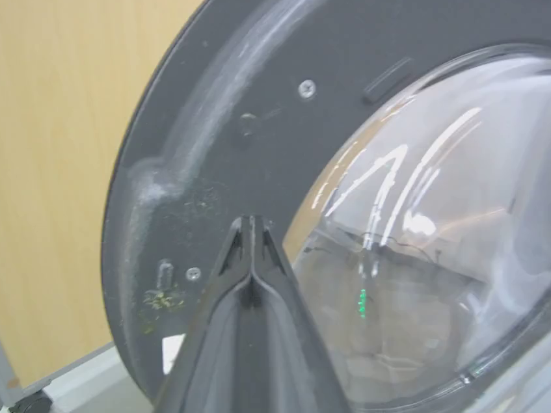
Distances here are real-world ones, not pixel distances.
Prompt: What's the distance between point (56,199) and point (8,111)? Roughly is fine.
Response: roughly 0.16 meters

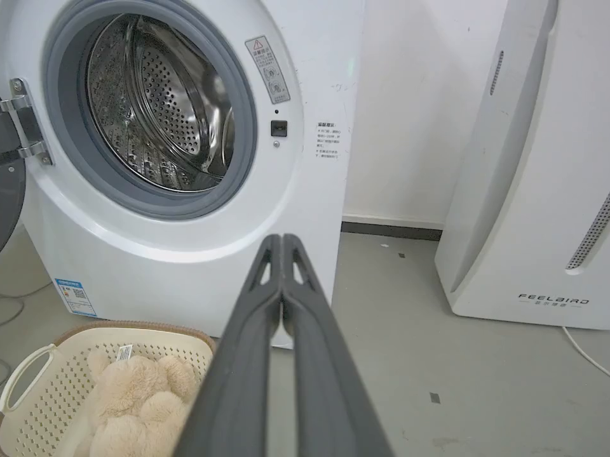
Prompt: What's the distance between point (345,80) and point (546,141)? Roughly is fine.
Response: roughly 0.38 meters

